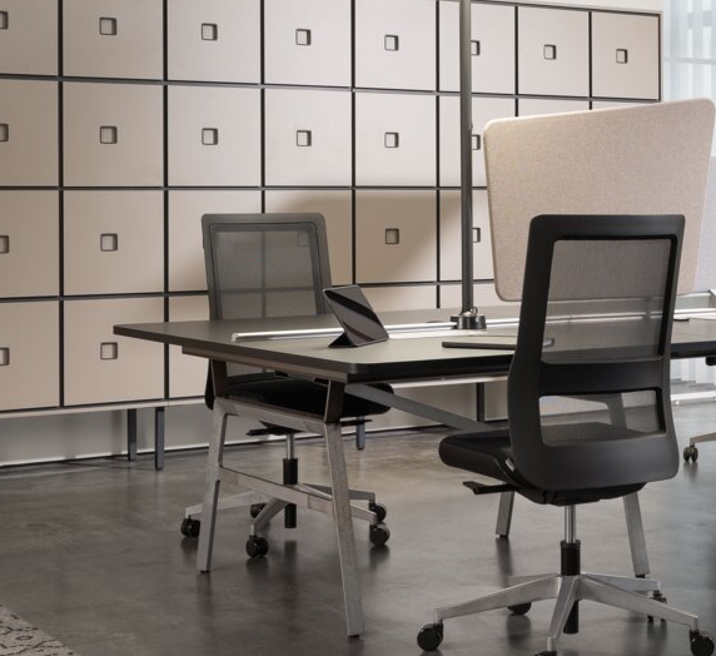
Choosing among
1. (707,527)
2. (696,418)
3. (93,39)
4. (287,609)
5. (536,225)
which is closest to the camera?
(536,225)

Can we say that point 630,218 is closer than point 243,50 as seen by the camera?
Yes

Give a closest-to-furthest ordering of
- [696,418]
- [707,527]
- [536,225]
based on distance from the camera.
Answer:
[536,225], [707,527], [696,418]

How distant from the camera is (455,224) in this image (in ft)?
22.3

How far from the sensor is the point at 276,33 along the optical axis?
630cm

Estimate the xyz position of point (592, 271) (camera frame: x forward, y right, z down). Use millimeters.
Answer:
(3206, 524, -128)

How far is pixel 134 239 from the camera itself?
6.03m

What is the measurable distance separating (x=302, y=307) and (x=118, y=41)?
5.46ft

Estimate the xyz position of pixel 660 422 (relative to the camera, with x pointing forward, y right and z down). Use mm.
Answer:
(3376, 705, 219)

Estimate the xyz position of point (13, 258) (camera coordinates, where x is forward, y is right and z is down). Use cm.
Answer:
(575, -139, -28)

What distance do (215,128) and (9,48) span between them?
97 cm

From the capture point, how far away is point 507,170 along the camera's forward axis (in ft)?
14.6

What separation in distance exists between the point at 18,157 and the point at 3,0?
24.8 inches

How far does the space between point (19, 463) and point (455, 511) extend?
2.08 meters

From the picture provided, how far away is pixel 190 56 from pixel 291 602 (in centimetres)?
295

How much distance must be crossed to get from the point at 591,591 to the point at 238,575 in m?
1.18

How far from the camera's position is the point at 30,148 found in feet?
18.9

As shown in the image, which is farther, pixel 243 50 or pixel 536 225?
pixel 243 50

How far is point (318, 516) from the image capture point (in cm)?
512

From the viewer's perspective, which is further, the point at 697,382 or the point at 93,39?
the point at 697,382

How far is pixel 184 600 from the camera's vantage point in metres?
3.95

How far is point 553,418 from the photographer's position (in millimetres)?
3356

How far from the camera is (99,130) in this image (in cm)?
592
